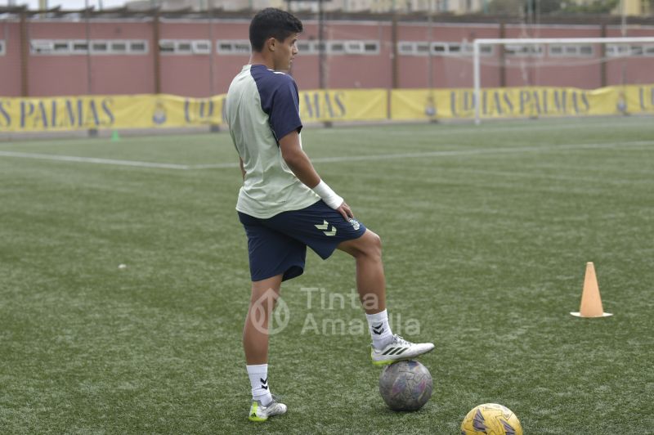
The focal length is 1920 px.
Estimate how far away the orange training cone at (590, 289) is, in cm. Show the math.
Opposite edges: (590, 261), (590, 318)
Actual size ≈ 37.3 cm
Size in the image = 318 - 261 = 57 px
Depth = focal length × actual size / size in the image = 1920 × 37.3 / 57 = 1256.4 cm
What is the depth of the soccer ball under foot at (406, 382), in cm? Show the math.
Opposite edges: (378, 386), (433, 386)
Actual size ≈ 25.8 cm
Size in the image = 433 - 378 = 55 px
Depth = focal length × actual size / size in the image = 1920 × 25.8 / 55 = 900.7 cm
